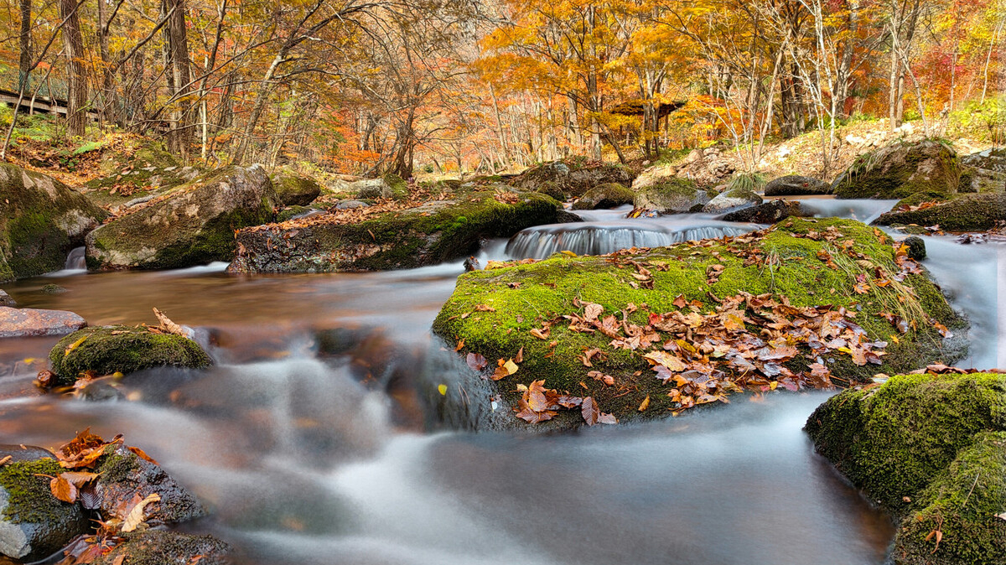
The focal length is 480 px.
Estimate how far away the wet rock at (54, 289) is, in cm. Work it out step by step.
Opposite edges: (40, 290), (67, 290)
Physical size: about 33.2 cm
Apparent size = 67 - 40 = 27 px
Depth = focal length * physical size / apparent size = 480 * 33.2 / 27 = 590.2 cm
